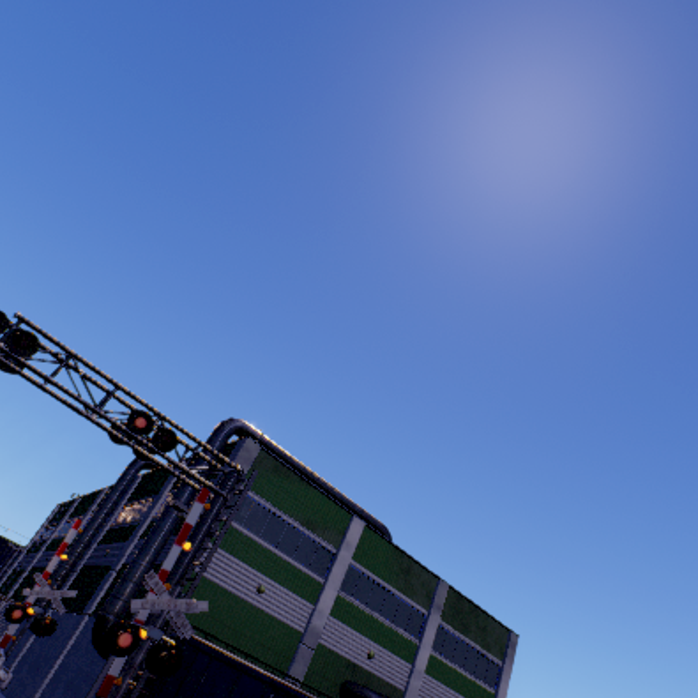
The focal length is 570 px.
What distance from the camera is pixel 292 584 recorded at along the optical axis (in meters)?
28.7

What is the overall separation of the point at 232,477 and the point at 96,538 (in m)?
27.2

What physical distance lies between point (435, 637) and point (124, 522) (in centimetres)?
2161

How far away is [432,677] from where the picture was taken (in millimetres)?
32210

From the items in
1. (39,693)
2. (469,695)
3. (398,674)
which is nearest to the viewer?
(39,693)

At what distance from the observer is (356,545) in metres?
31.6

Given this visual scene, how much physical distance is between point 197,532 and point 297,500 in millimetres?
14788

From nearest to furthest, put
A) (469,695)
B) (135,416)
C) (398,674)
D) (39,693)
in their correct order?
(135,416)
(39,693)
(398,674)
(469,695)

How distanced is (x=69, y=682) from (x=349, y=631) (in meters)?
13.6

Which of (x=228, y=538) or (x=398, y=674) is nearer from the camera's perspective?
(x=228, y=538)

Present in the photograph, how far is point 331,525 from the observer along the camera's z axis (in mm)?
31240

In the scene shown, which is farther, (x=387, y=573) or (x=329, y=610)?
(x=387, y=573)

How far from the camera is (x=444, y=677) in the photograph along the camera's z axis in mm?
32773

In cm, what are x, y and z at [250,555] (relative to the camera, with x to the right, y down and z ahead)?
(-493, 1077, 2777)

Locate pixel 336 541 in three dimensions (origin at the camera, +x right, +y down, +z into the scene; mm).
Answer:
(-652, 11341, 31120)

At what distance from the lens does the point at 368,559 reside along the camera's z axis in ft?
105

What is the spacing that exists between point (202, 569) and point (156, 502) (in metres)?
19.8

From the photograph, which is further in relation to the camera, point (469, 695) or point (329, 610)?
point (469, 695)

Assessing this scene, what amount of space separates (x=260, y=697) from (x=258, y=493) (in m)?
10.2

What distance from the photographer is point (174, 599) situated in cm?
1384

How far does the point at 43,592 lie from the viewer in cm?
2253

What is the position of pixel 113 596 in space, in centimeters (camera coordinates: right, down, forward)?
(-1025, 1118, 2438)

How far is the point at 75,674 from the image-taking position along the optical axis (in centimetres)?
2564
